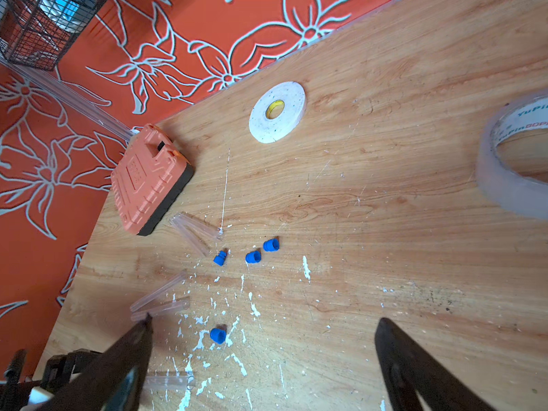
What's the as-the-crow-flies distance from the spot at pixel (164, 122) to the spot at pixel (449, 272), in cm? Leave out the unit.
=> 78.6
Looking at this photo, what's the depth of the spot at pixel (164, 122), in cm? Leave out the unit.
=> 72.6
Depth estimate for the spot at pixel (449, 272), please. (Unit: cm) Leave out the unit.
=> 22.7
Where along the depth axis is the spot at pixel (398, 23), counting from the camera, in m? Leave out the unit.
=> 0.371
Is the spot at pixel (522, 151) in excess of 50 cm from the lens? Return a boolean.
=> False
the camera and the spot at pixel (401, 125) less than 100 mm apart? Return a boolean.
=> False
